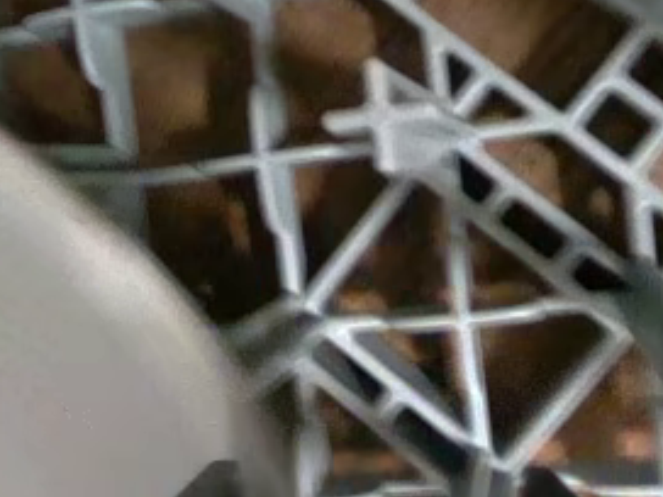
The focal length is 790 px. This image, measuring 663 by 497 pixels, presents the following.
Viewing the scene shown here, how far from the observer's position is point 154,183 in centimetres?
18.4

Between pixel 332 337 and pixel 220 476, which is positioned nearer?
pixel 220 476

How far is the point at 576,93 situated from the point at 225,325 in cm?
9.2

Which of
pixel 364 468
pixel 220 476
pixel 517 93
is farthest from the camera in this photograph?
pixel 364 468

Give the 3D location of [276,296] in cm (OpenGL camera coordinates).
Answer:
(-1.2, -1.1, -18.0)

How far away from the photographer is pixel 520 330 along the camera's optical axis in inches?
6.70

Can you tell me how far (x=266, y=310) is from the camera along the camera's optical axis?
17.7cm

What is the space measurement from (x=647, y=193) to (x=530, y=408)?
5.3 cm

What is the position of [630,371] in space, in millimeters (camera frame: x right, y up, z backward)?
(64, -26, -168)

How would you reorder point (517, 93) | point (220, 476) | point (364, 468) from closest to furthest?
point (220, 476) → point (517, 93) → point (364, 468)

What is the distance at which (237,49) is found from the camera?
17.8 centimetres

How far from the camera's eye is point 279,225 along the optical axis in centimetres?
17.5

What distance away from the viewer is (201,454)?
12.0 centimetres

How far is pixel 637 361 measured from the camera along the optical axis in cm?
16.6

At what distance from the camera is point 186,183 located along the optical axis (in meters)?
0.184

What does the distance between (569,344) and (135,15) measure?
12.1 cm

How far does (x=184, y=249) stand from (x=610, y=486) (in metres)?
0.108

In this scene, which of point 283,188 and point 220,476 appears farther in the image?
point 283,188

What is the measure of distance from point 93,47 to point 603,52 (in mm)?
112

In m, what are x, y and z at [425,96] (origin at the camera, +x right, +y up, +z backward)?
(0.019, 0.031, -0.162)

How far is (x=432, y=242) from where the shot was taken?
0.172 m
